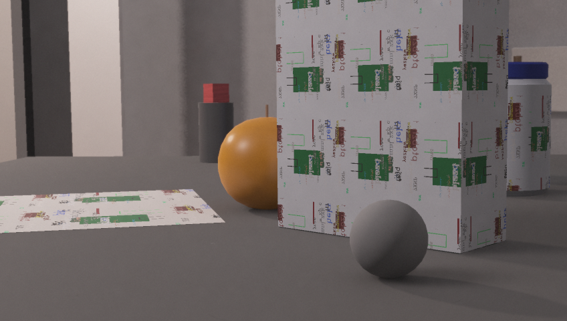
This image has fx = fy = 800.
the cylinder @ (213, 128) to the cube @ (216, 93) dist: 0.05 metres
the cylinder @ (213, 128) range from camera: 1.08 metres
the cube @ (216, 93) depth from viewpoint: 1.09 metres
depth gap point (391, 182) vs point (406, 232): 0.10 metres
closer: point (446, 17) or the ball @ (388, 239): The ball @ (388, 239)
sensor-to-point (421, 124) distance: 0.48 metres
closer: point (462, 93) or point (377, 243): Point (377, 243)
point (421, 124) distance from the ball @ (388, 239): 0.11 metres
